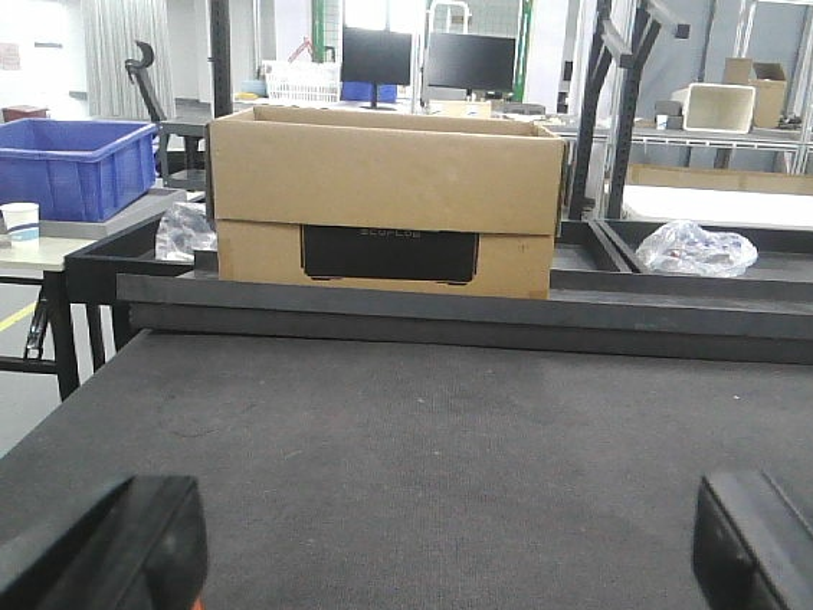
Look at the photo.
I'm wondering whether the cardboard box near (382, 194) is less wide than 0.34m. No.
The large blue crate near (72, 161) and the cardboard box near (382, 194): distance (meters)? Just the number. 0.91
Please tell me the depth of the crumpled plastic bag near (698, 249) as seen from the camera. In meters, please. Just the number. 1.77
